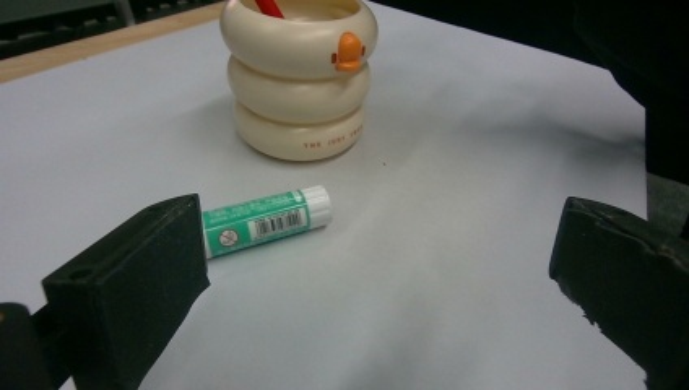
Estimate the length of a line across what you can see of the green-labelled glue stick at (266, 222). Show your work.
Real span ≈ 2.4 cm
Edge pixels: (261, 199), (271, 240)
Span in pixels = √((271 − 261)² + (240 − 199)²) = 42 px
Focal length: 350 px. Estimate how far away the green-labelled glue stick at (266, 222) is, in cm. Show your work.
Depth = focal length × real span ÷ span in pixels = 350 × 2.4 ÷ 42 = 20.0 cm
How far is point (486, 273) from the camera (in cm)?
20.8
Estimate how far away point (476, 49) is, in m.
0.468
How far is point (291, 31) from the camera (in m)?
0.198
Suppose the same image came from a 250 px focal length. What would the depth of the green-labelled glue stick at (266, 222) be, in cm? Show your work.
Depth = focal length × real span ÷ span in pixels = 250 × 2.4 ÷ 42 = 14.3 cm
